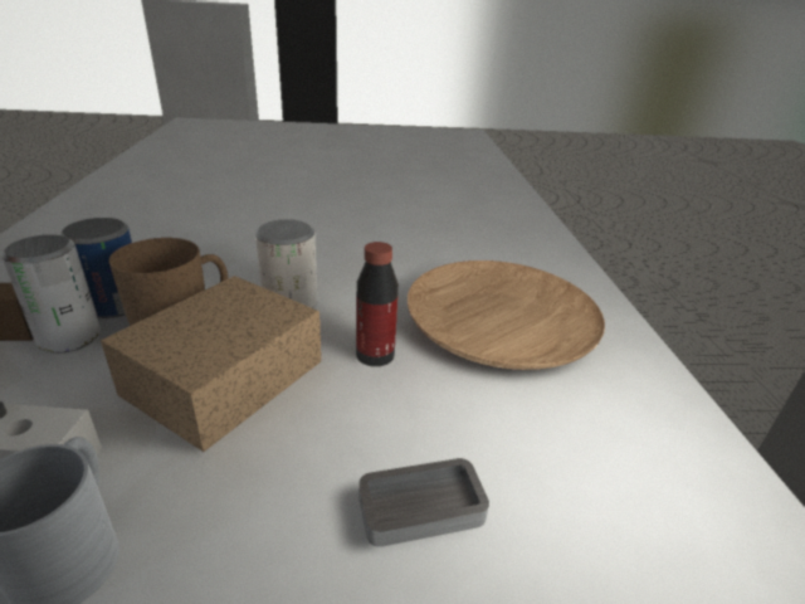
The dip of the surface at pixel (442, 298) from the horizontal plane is 18°.
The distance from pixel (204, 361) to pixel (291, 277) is 7.6 inches.
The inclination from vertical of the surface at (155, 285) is 1°.
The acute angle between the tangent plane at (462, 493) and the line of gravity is 89°.
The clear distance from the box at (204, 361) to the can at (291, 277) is 1.5 inches.
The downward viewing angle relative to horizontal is 31°.
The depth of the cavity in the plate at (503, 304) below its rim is 1.2 inches.
